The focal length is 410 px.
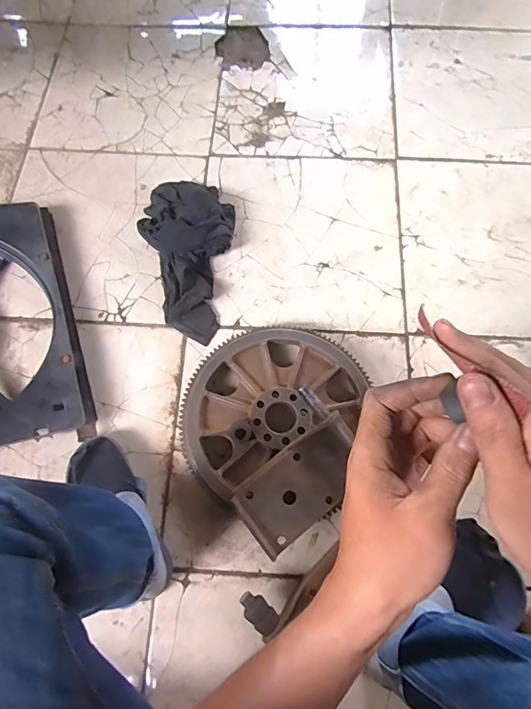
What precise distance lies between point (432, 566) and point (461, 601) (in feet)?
1.69

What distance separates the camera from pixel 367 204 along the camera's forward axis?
0.85 metres

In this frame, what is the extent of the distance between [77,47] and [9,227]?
0.56 metres

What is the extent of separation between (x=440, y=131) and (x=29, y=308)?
92.1cm

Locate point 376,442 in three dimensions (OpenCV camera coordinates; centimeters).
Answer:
(6.2, 4.9, 23.3)

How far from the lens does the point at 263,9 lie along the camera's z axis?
1037mm

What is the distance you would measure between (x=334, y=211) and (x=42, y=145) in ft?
2.17

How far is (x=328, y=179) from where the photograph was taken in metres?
0.87

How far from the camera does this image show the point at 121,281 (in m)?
0.81

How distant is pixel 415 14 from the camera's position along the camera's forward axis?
1004 mm

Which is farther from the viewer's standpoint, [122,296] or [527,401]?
[122,296]

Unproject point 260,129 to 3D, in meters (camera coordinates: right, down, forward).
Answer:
(-0.011, -0.505, 0.930)

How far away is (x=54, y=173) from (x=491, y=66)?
3.315 feet

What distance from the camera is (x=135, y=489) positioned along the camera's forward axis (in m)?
0.62

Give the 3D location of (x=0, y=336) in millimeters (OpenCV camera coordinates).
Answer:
(-489, -33, 763)

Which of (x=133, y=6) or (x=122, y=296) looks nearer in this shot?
(x=122, y=296)

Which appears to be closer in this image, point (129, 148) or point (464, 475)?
point (464, 475)

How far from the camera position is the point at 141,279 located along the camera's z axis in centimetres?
80.2

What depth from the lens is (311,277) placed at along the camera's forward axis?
2.627 feet

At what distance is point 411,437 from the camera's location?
26.2 centimetres

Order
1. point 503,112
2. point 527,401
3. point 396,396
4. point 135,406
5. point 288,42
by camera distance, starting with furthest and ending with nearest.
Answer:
point 288,42 → point 503,112 → point 135,406 → point 396,396 → point 527,401

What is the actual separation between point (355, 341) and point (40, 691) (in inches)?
24.81

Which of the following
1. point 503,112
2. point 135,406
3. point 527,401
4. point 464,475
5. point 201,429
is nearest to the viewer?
point 527,401
